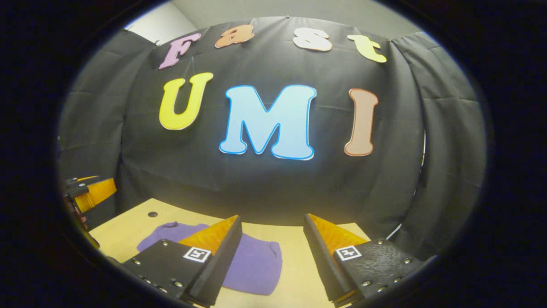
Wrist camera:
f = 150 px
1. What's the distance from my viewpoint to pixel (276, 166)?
50.7 centimetres
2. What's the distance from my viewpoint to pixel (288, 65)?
48.3 centimetres
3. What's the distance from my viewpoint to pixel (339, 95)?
47.0 centimetres
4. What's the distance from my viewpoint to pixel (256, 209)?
54.2 centimetres
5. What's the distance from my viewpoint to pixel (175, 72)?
52.9 centimetres
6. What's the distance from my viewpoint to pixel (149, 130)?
54.3 centimetres
